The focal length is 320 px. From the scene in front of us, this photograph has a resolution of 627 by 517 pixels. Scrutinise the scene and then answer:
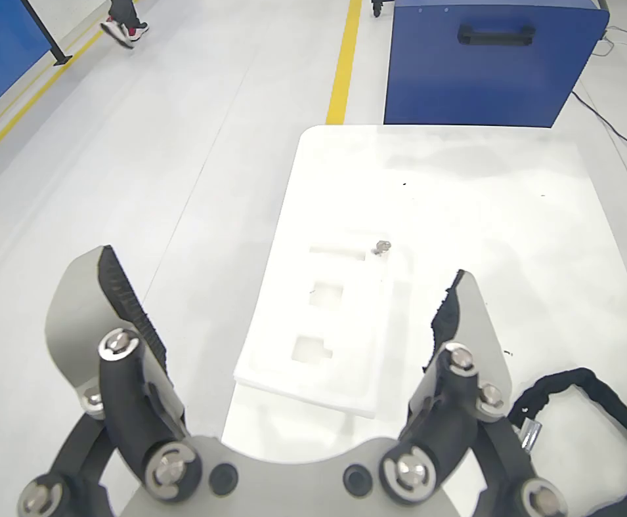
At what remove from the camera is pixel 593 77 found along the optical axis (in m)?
1.744

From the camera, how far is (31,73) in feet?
7.897

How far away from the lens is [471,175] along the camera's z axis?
0.647 meters

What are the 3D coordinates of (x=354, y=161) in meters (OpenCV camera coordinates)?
(0.091, -0.215, 0.700)

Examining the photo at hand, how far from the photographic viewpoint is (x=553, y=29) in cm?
59.8

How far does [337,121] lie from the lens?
1734mm

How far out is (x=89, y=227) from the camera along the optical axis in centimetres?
149.0

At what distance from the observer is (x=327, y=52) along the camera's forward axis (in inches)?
83.24

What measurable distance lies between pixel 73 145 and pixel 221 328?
5.607ft

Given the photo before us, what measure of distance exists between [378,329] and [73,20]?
3975 mm

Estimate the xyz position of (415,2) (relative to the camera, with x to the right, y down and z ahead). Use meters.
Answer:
(0.209, -0.518, 0.624)

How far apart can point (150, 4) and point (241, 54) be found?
1856 mm

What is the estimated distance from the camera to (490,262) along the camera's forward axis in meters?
0.541

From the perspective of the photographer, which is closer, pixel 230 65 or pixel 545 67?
pixel 545 67

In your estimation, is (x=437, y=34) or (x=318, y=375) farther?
(x=437, y=34)

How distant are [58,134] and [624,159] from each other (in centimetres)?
324.7

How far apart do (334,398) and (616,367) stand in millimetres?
400

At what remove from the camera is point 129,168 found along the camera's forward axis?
1.694m

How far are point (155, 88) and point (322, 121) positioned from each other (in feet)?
4.278

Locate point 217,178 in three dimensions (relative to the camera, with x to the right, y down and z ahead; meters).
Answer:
(-0.490, -0.411, 1.580)

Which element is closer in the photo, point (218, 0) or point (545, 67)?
point (545, 67)

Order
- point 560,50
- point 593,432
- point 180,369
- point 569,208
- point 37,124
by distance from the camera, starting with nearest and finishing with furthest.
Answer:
1. point 593,432
2. point 569,208
3. point 560,50
4. point 180,369
5. point 37,124

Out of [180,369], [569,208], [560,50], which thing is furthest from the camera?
[180,369]
